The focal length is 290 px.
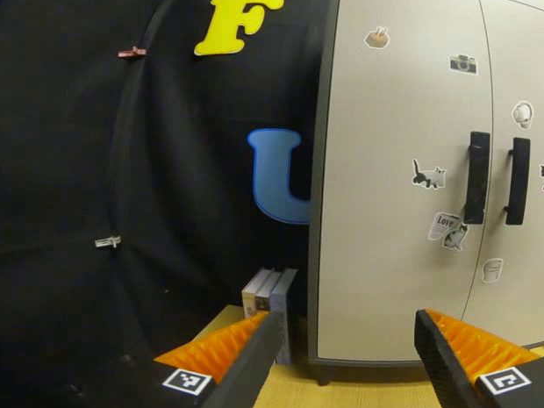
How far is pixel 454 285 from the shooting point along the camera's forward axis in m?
0.366

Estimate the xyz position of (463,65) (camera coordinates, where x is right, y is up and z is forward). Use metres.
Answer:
(0.280, 0.245, 0.305)

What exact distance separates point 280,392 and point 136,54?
118.9 cm

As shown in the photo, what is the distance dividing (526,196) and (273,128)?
0.695m

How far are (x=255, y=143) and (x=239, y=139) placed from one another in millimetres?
55

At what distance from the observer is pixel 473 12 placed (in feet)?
0.906

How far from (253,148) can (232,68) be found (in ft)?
1.035

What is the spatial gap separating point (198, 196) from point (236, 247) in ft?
0.722

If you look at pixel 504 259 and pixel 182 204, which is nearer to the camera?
pixel 504 259

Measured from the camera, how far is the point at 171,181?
0.898 meters

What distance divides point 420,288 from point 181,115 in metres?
0.857

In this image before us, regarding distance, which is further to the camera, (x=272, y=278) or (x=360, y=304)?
(x=272, y=278)

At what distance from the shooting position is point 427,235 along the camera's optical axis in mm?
368

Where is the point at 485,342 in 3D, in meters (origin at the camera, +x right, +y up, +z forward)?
(0.085, -0.072, 0.081)

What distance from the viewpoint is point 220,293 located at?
956mm

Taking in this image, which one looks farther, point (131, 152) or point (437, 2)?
point (131, 152)

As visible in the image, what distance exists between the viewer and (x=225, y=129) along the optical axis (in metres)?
0.848

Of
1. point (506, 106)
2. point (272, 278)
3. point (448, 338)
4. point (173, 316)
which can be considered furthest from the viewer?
point (173, 316)

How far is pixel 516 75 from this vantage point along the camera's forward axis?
274mm

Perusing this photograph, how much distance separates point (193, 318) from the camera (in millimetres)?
999

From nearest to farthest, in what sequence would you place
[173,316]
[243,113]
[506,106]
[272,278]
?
[506,106] → [272,278] → [243,113] → [173,316]

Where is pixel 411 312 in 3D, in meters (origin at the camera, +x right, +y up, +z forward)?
(0.220, -0.215, 0.397)

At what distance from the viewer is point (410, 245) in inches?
14.91
